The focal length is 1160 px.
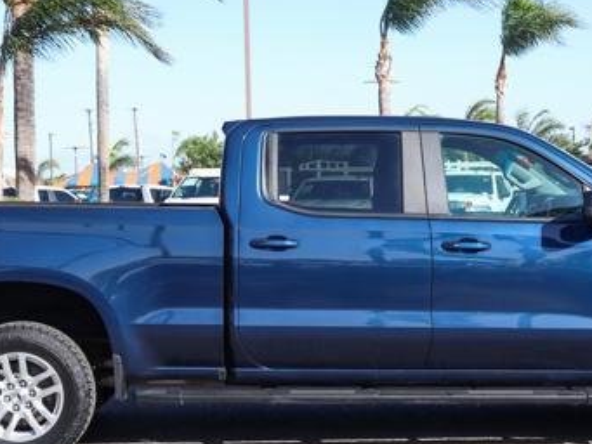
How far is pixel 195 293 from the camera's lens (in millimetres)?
6262

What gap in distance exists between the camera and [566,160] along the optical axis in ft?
21.3

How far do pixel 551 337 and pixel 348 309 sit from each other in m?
1.12

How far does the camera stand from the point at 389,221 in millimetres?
6301

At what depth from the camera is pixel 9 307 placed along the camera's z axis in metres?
6.66

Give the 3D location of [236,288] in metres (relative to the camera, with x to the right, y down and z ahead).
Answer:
(-0.32, 0.36, 6.25)

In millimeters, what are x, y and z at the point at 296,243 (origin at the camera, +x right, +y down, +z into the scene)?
(0, 118, 6250)

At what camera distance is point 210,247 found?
6252 millimetres

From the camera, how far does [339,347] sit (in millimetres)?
6279

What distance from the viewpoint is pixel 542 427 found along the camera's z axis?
23.3ft

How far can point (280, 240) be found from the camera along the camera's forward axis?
6.26 metres

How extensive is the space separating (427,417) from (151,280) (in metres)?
2.24

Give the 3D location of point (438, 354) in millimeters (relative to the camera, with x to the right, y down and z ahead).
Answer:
(779, 726, 6299)

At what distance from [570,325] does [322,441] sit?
1.63 metres

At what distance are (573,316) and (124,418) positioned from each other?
3.03m

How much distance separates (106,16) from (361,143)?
410 inches

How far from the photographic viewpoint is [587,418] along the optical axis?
291 inches

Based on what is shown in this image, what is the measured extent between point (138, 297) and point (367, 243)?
1.27 meters
